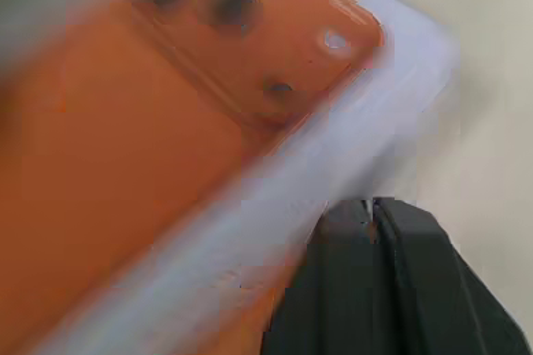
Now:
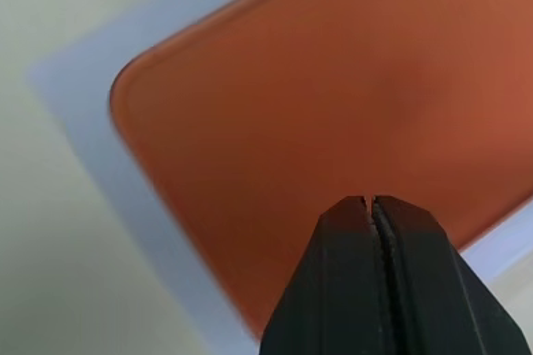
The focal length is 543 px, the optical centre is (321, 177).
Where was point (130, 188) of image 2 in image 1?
out of view
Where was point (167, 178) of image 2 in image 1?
out of view
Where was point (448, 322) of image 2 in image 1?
on the gripper
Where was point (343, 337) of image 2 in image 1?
on the gripper
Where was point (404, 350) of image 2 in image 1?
on the gripper
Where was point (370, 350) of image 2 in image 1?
on the gripper
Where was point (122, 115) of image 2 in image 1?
out of view
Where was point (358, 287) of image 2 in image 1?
on the gripper
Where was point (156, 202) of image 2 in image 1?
out of view
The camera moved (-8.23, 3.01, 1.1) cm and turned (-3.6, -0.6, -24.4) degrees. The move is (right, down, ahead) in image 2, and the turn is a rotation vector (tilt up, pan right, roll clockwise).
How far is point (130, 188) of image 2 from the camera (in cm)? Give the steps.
In image 1: out of view, so can't triangulate
Depth ≈ 10.0 cm
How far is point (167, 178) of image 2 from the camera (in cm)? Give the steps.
In image 1: out of view, so can't triangulate
Depth ≈ 9.8 cm
